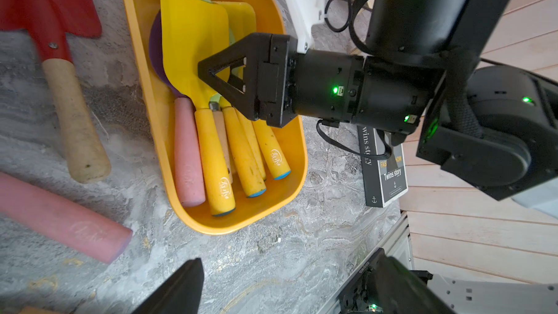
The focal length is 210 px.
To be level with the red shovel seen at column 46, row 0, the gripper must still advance 12.7 centimetres.
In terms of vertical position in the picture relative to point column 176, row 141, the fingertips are further down.
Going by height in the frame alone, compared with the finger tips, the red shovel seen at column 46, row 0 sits higher.
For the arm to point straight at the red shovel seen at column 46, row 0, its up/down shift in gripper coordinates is 11.1 centimetres up.
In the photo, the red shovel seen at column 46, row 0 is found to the left of the gripper.
